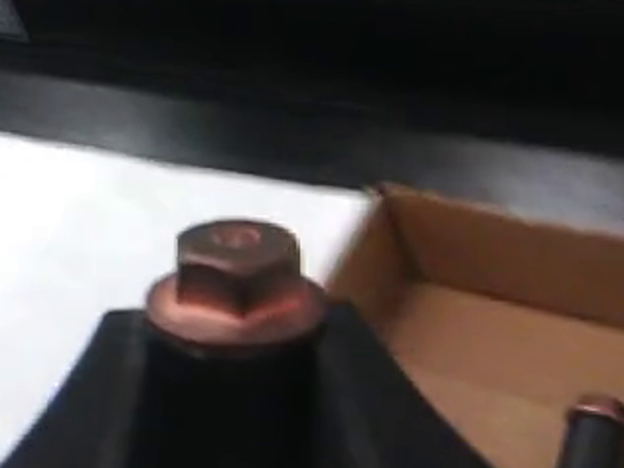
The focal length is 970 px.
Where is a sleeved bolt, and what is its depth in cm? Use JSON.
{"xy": [232, 269], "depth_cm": 9.9}
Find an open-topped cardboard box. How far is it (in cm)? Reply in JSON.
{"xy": [577, 261], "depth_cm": 35.2}
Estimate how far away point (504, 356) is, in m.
0.358
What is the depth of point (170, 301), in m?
0.104
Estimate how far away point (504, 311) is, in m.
0.373
